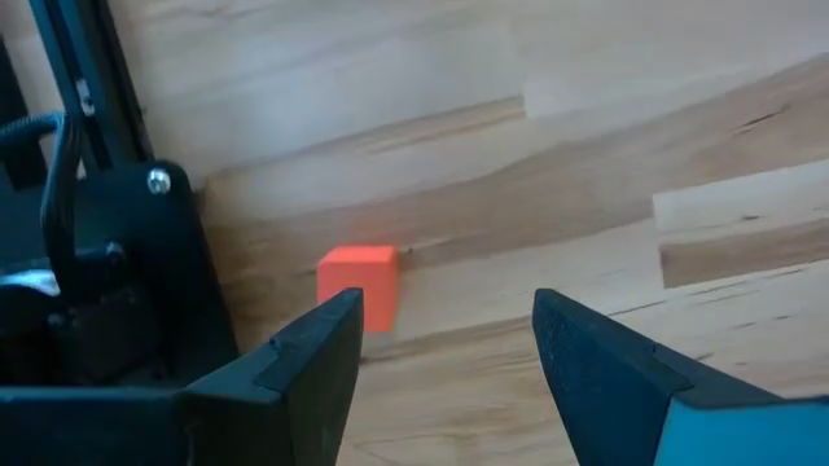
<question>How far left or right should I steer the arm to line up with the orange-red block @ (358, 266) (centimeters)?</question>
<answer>Left 3.4 centimeters</answer>
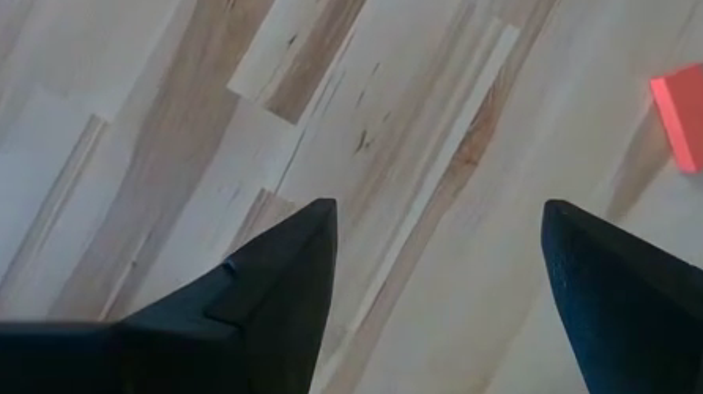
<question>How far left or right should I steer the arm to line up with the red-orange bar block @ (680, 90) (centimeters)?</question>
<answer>Right 15.4 centimeters</answer>
